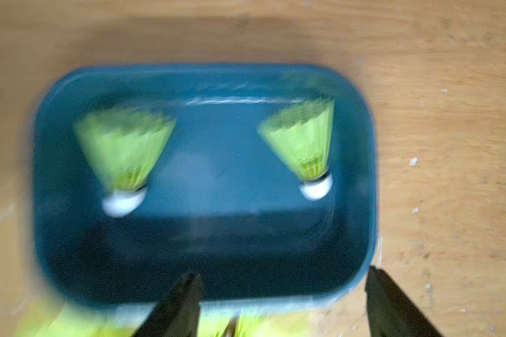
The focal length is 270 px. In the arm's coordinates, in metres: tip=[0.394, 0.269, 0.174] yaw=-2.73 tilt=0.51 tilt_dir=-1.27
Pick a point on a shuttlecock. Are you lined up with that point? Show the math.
Shuttlecock: at (297, 130)
Spot straight below the gripper: (264, 199)
Offset right in the picture ≈ 0.024 m
Offset up in the picture ≈ 0.060 m
Picture right, in the arm's axes = (cos(yaw), sin(yaw)) = (cos(-2.73), sin(-2.73)) = (-0.916, -0.400)
Picture up, in the arm's axes = (-sin(yaw), cos(yaw)) = (0.400, -0.916)
Move = offset right × picture right + offset up × picture up = 0.024 × (-0.916, -0.400) + 0.060 × (0.400, -0.916) = (0.002, -0.065) m
Goal = tip + move = (0.394, 0.269) + (0.002, -0.065) = (0.396, 0.204) m
Distance to move = √(0.002² + (-0.065)²) = 0.065 m
Lined up (within 0.02 m)? 0.065 ≥ 0.02, so no
